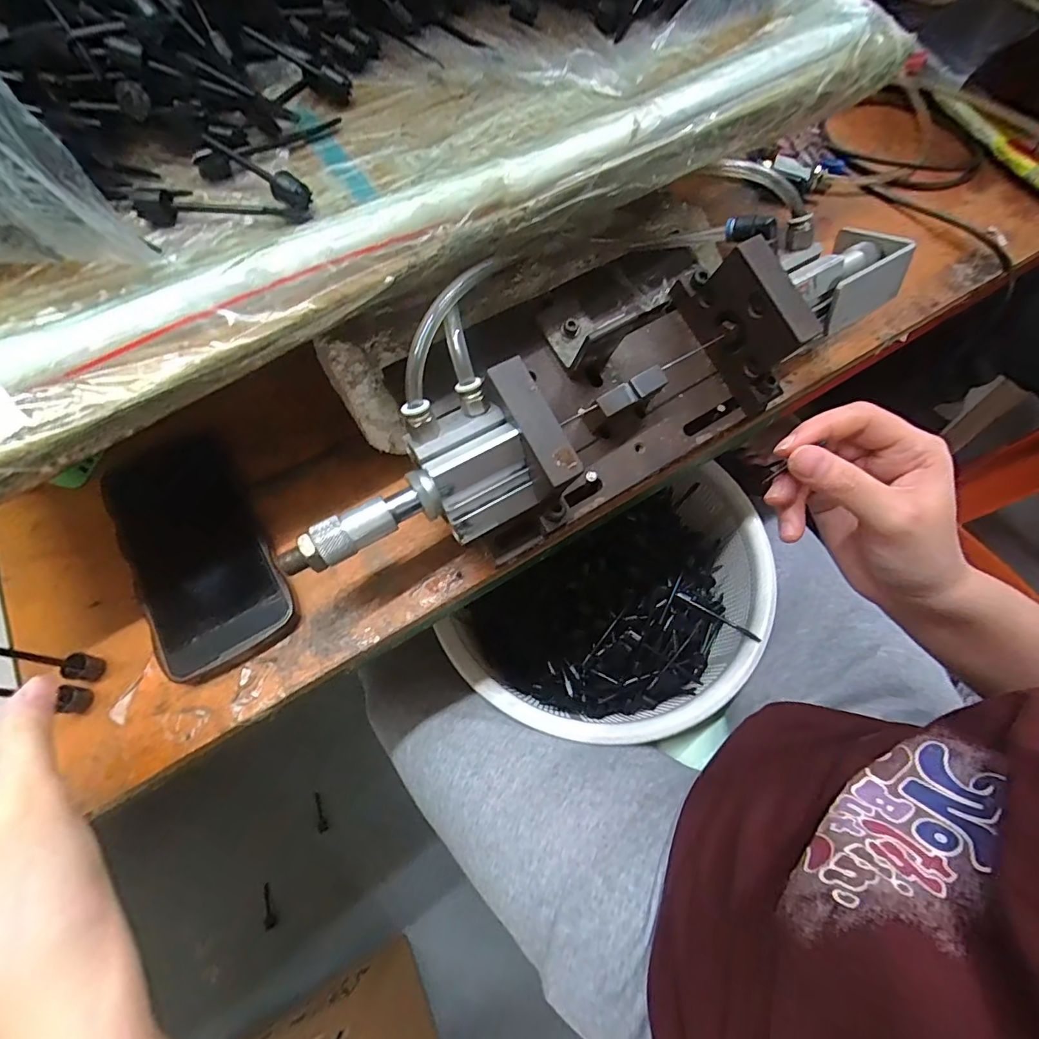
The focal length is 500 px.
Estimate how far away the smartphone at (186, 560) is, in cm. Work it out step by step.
Edges: (149, 449), (240, 663)
Real size parallel to the image plane ~ 15.6 cm
Size in the image = sqrt((240 - 149)**2 + (663 - 449)**2) = 233 px
Depth = focal length * real size / size in the image = 500 * 15.6 / 233 = 33.5 cm
